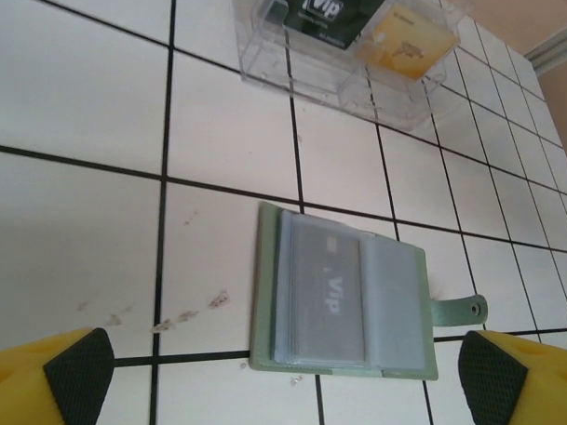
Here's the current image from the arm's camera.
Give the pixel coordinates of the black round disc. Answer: Black round disc not visible.
Where in the image do you see a grey card, and how far from the camera (in inches)? Answer: (327,299), 9.4 inches
